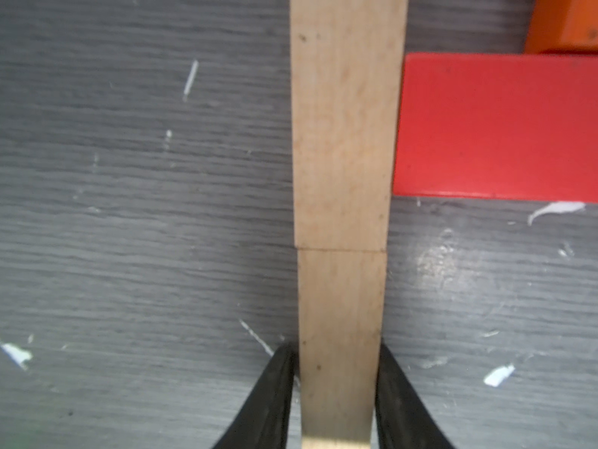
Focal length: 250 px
1. I'm the arm. In my wrist camera, how far is the red block seen at x=526, y=130 above or below where I'm pointing in centimetres? Roughly is fine.
8 centimetres up
2. How far do the fingertips need to slide left or right to match up with the red block seen at x=526, y=130 in centimetres? Roughly is fine.
4 centimetres right
3. I'm trying to aim at the tan stem block seen at x=340, y=315 — tell me the sideways and up/down shift. (Unit: centimetres) Roughly is fine.
0 centimetres right, 3 centimetres up
4. Quick one: depth of the tan stem block seen at x=340, y=315 in centimetres? Roughly is fine.
7 centimetres
5. Depth estimate for the red block seen at x=526, y=130, please. (Unit: centimetres) Roughly is fine.
6 centimetres
